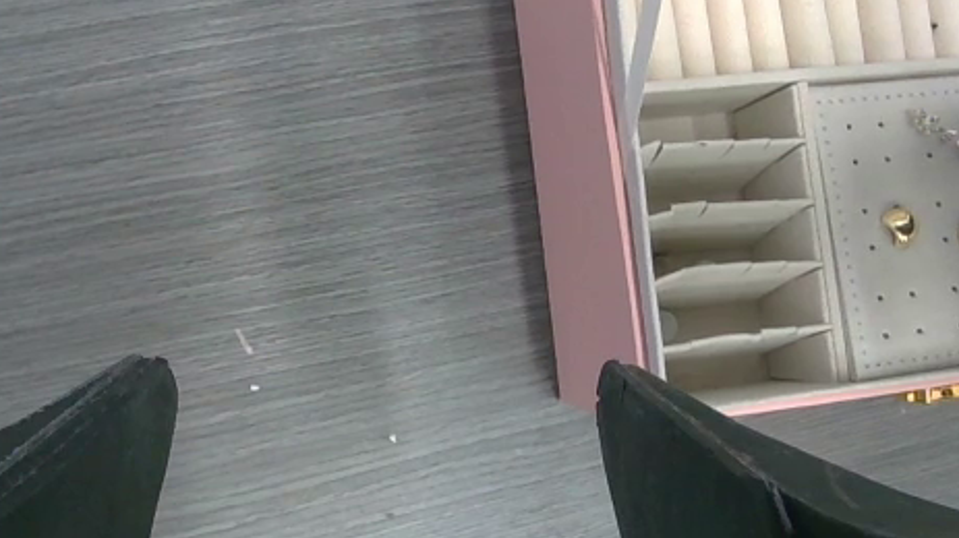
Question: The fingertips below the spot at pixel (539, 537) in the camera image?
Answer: No.

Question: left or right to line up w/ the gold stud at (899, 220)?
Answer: Right.

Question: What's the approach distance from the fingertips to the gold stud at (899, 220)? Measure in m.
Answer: 0.097 meters.

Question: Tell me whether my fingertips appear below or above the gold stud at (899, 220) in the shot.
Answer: Below.

